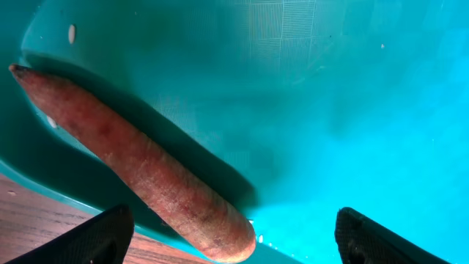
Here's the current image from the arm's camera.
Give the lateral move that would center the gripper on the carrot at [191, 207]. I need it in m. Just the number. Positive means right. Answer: -0.017
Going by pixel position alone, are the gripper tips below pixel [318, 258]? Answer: no
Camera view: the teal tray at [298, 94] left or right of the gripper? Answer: right
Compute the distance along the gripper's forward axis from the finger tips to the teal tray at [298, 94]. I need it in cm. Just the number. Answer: 3.5
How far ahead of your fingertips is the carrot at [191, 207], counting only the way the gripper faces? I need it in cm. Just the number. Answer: 0.5
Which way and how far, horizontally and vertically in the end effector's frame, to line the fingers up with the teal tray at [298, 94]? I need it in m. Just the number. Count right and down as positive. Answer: (0.030, -0.040)
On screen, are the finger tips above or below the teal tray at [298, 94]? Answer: below
